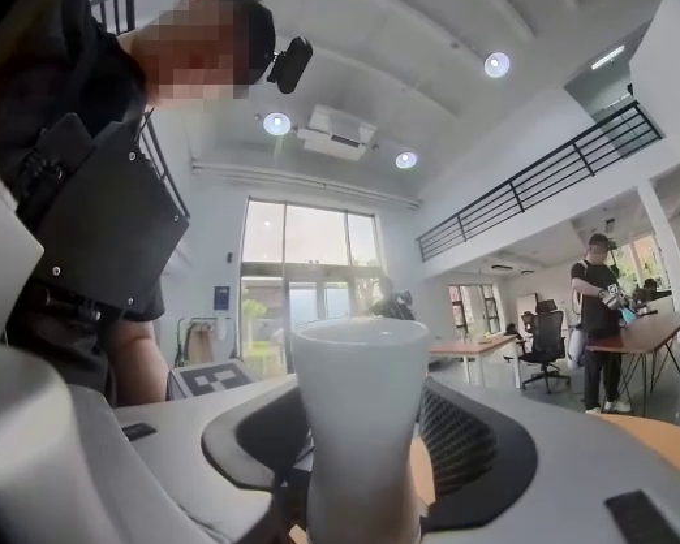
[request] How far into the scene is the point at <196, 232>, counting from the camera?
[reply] Maybe 449.4 centimeters.
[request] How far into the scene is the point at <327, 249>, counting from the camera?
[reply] Maybe 609.4 centimeters.
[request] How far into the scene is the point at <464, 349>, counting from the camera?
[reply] Maybe 238.6 centimeters.
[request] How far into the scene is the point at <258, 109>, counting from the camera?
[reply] Maybe 423.2 centimeters.
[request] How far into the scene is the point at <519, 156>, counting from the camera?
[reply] Maybe 331.4 centimeters.
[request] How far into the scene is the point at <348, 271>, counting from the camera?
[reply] Maybe 615.4 centimeters.
